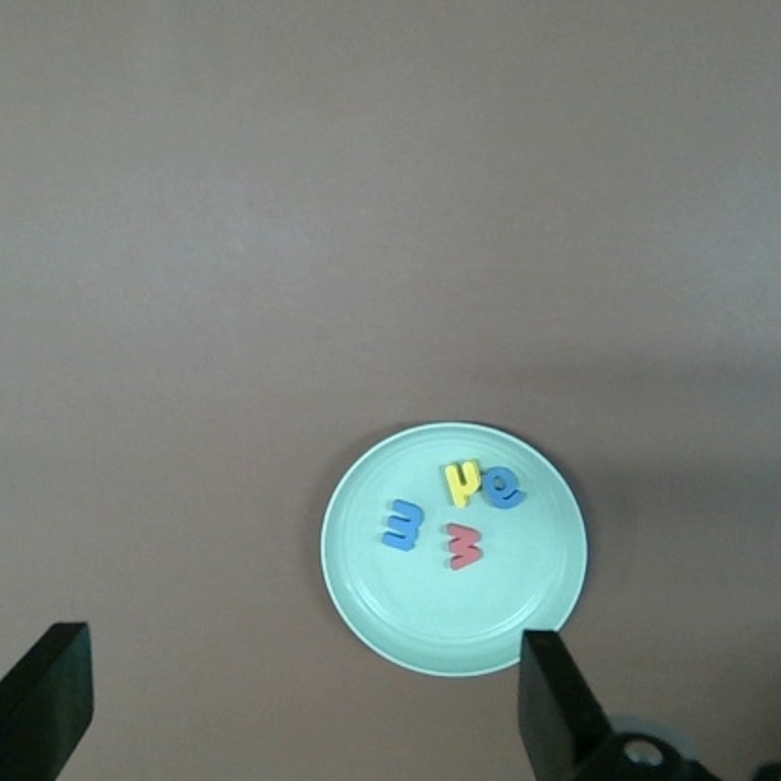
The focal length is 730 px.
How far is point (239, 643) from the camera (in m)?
0.598
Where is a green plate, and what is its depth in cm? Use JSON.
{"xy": [442, 618], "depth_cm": 57.4}
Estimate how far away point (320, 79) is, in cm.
54.0
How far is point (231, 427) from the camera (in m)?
0.578
